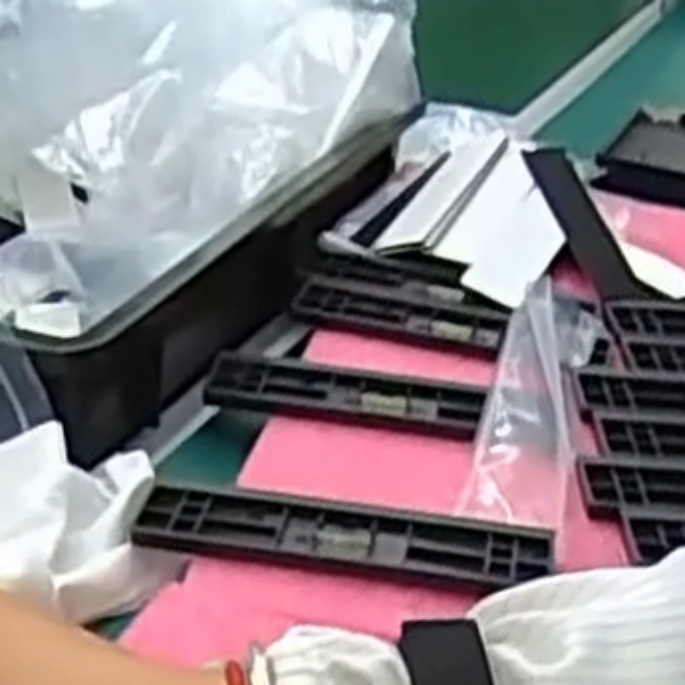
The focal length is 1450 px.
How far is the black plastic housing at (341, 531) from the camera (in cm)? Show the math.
Edge pixels: (138, 512), (552, 565)
Real span ≈ 16.1 cm
Span in pixels = √((552 − 138)² + (565 − 512)²) = 417 px
Distance from the camera = focal length × real span / span in pixels = 1450 × 16.1 / 417 = 56.0 cm
